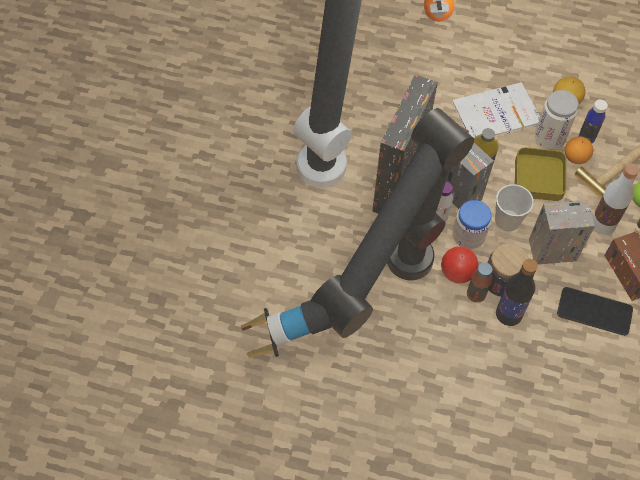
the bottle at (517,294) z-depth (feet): 6.7
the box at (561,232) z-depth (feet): 6.9
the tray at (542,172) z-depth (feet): 7.7
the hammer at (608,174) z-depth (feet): 7.6
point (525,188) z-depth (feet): 7.3
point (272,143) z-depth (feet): 7.8
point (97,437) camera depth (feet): 6.6
